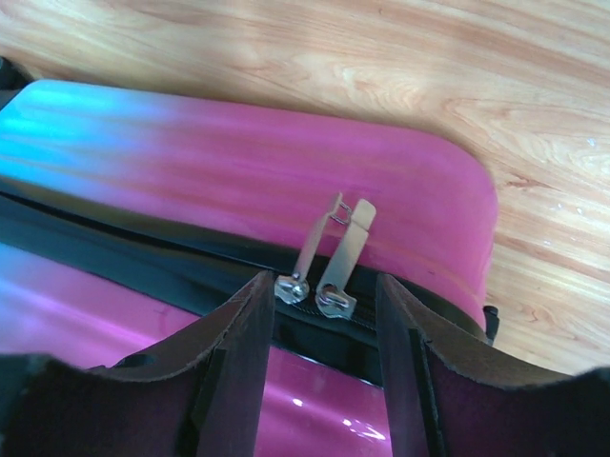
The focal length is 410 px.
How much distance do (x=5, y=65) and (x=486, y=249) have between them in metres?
0.408

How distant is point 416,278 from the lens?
168 millimetres

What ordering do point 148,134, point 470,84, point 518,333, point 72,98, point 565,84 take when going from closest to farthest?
point 565,84 < point 470,84 < point 148,134 < point 72,98 < point 518,333

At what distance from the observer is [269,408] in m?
0.156

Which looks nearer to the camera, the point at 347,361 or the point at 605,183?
the point at 347,361

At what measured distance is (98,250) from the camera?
202 millimetres

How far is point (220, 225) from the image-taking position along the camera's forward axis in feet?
0.656

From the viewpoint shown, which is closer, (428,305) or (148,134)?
(428,305)

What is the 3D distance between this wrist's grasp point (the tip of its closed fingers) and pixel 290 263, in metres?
0.032

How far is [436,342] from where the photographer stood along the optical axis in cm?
8.4

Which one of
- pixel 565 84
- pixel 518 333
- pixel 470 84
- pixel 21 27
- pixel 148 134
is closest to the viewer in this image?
pixel 565 84

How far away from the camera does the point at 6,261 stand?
0.706 ft

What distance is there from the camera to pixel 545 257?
0.280 meters

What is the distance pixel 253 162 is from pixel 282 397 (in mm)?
121

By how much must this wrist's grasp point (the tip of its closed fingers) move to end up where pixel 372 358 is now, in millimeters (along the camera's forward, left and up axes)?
(5, -18, -30)

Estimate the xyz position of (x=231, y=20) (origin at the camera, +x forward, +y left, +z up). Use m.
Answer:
(0.230, 0.040, 0.115)

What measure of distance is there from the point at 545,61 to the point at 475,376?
0.166 metres

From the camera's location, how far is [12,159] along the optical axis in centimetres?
26.1

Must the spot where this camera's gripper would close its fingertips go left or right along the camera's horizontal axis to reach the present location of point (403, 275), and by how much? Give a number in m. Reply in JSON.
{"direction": "right", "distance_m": 0.033}

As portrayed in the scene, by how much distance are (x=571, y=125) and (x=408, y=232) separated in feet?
0.322

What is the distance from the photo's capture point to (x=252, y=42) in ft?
0.773

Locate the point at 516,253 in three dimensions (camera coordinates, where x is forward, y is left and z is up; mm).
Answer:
(292, -155, -19)

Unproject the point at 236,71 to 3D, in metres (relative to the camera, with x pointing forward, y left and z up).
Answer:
(0.263, 0.043, 0.099)

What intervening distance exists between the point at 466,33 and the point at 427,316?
13.9 cm

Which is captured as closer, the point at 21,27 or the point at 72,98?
the point at 72,98

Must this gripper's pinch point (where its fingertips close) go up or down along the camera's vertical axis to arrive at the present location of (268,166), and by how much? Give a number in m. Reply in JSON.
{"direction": "up", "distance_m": 0.052}

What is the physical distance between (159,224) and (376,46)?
0.139 meters
